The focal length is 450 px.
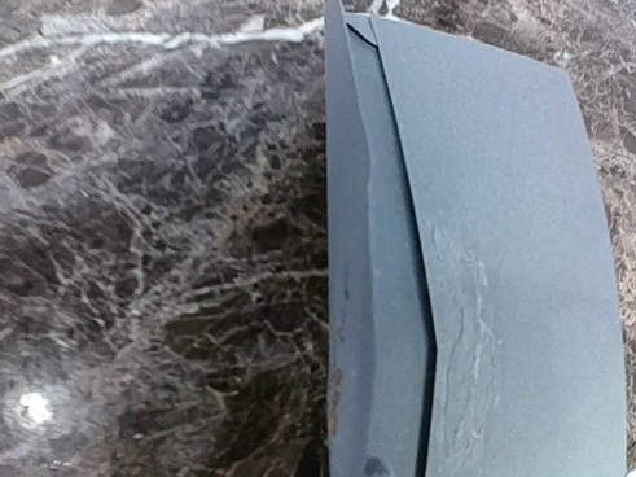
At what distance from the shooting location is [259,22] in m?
0.167

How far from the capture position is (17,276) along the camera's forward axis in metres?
0.118

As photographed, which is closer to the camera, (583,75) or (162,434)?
(162,434)

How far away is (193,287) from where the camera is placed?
127 millimetres

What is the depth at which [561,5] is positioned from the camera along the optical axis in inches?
8.40

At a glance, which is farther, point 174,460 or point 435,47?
point 435,47

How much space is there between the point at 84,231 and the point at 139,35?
85 mm

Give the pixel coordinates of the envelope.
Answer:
(500,297)

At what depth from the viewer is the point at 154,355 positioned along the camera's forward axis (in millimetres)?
118

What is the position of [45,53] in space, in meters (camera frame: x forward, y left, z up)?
(0.148, 0.112, 0.074)

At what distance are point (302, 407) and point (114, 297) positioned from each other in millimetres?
63

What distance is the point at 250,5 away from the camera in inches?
6.71

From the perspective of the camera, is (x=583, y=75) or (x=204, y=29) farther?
(x=583, y=75)

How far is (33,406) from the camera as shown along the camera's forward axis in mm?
106

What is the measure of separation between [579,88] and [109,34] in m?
0.218

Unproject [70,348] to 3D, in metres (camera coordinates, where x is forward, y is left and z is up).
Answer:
(0.114, 0.073, -0.033)

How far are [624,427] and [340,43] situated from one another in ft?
0.544

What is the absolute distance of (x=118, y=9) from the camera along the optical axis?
16.0 cm
